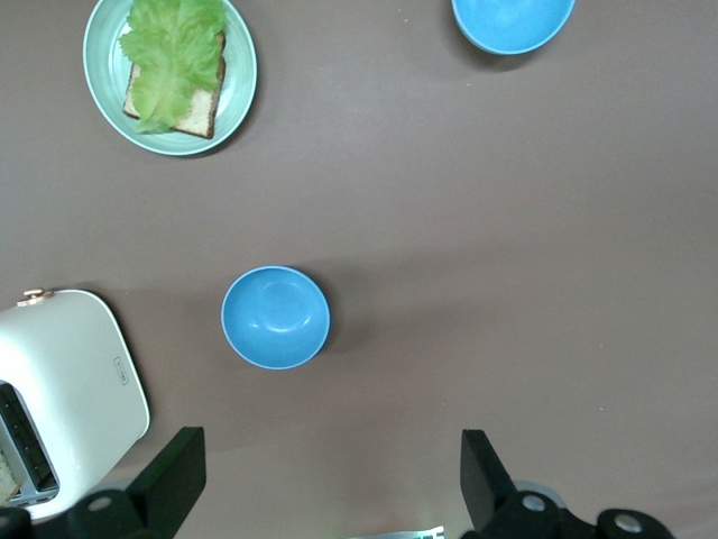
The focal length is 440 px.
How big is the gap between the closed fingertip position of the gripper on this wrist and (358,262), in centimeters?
42.6

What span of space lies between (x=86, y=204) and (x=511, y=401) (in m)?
0.642

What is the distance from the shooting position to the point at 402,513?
0.671 metres

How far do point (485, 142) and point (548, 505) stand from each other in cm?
51.0

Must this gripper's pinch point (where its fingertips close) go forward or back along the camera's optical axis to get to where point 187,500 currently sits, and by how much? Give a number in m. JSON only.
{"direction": "back", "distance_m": 0.028}

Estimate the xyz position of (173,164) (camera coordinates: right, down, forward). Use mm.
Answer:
(-243, -141, 555)

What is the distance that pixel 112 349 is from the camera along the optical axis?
566mm

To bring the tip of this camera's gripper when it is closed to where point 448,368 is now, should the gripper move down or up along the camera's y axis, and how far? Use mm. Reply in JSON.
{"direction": "down", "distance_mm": 72}

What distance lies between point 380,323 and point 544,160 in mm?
302

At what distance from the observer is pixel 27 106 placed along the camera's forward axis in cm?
53.9

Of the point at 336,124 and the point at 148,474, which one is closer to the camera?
the point at 148,474

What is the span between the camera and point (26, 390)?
447 mm

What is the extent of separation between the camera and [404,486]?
660 mm

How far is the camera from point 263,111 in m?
0.540

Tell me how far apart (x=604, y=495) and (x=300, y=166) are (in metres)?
0.666

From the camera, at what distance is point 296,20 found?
1.698 feet

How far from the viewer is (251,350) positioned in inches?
22.32

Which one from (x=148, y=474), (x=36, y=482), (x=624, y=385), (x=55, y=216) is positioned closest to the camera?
(x=148, y=474)

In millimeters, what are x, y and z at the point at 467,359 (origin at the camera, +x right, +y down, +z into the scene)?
(148, 121, 613)

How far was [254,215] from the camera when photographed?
56.9 centimetres

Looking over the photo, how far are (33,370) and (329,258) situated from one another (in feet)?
1.142

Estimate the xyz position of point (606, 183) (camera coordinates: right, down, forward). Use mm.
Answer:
(315, -117, 558)

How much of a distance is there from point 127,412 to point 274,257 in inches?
11.08

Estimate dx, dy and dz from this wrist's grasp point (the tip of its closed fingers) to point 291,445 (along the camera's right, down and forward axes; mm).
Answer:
(-96, 192, 480)

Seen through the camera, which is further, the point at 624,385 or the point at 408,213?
the point at 624,385

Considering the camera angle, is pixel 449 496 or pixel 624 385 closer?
pixel 624 385

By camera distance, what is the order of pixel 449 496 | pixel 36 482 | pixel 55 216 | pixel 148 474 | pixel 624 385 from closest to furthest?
pixel 148 474 < pixel 36 482 < pixel 55 216 < pixel 624 385 < pixel 449 496
